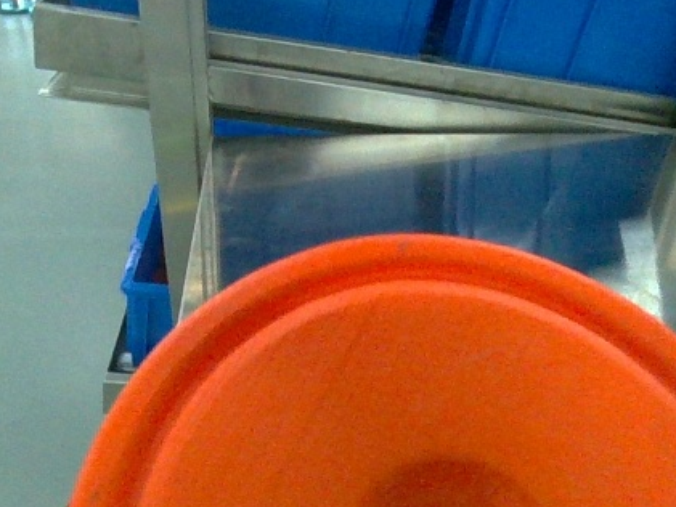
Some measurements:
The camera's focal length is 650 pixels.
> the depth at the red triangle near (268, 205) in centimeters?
I can't find the red triangle in this picture.
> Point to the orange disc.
(440, 433)
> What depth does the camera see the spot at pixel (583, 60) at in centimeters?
80.6 cm from the camera.
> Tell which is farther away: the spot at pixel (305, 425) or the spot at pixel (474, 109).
The spot at pixel (474, 109) is further away.
